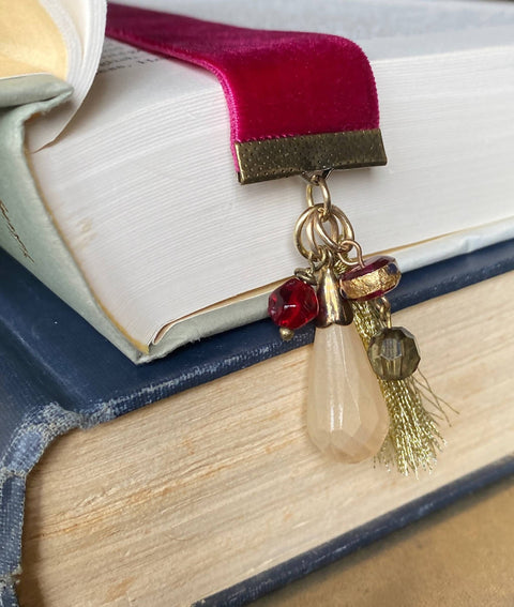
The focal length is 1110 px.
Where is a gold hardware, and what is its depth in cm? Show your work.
Position in the image: (308, 154)
Edges: (238, 162), (382, 146)
Size in the image = sqrt((382 - 238)^2 + (162 - 146)^2) = 145 px
True size: about 2.3 cm
Depth = focal length * true size / size in the image = 1110 * 2.3 / 145 = 17.6 cm
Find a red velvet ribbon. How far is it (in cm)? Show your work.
Position in the image: (265, 72)
Edges: (108, 18), (378, 112)
Size in the image = sqrt((378 - 108)^2 + (112 - 18)^2) = 286 px
True size: about 4.7 cm
Depth = focal length * true size / size in the image = 1110 * 4.7 / 286 = 18.2 cm
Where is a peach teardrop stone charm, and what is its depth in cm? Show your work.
Position in the image: (344, 397)
Edges: (333, 324), (354, 461)
Size in the image = sqrt((354 - 333)^2 + (461 - 324)^2) = 139 px
True size: about 2.3 cm
Depth = focal length * true size / size in the image = 1110 * 2.3 / 139 = 18.4 cm
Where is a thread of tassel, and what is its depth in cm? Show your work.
Position in the image: (405, 409)
Edges: (366, 302), (426, 469)
Size in the image = sqrt((426 - 366)^2 + (469 - 302)^2) = 177 px
True size: about 3.2 cm
Depth = focal length * true size / size in the image = 1110 * 3.2 / 177 = 20.1 cm
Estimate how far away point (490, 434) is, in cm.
22.7
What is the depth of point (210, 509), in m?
0.190
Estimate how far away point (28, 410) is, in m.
0.168
